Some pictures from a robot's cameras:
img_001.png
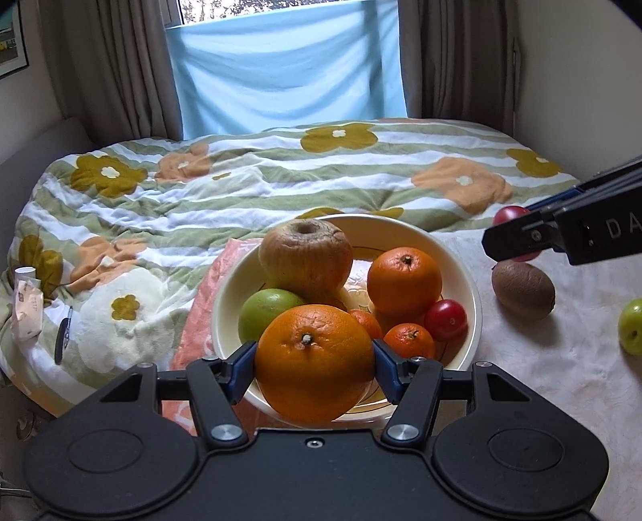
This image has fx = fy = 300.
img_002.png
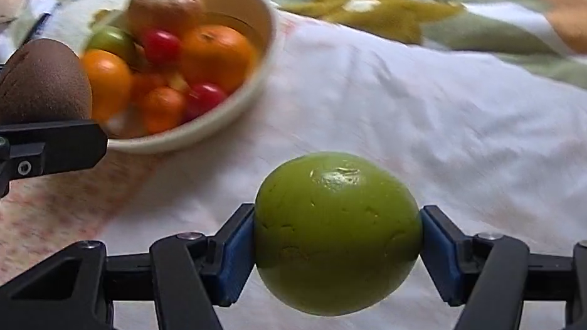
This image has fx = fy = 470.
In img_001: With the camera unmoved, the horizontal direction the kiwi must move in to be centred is left.
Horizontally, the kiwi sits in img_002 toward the left.
